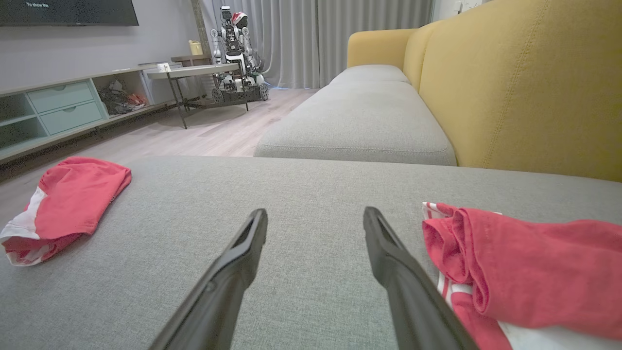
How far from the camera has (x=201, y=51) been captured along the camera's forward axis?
9.243ft

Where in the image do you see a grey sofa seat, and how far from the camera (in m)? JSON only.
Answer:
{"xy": [364, 116], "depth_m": 0.737}

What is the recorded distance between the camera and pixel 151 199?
36.0 centimetres

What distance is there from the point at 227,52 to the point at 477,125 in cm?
284.1

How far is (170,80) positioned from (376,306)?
7.550 feet

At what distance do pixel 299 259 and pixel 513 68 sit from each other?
1.727 feet

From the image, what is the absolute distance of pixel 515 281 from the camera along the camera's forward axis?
167 mm

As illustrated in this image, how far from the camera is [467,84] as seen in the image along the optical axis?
60.5 centimetres

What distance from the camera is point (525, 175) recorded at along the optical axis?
381mm

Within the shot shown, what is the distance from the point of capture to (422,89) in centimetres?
122.7

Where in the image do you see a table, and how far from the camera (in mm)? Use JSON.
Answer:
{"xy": [195, 73], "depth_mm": 1936}

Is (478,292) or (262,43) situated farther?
(262,43)

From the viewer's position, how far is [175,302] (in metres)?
0.21

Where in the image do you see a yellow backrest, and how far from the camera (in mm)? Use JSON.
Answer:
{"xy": [524, 82], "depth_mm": 425}

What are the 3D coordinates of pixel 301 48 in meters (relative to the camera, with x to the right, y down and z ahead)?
(-0.142, -2.109, 3.427)

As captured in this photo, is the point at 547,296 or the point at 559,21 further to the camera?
the point at 559,21

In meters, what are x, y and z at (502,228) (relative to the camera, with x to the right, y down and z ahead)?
(0.152, 0.026, 0.187)

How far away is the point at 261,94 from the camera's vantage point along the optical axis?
2942 mm

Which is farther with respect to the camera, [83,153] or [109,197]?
[83,153]

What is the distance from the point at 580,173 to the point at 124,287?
30.76 inches
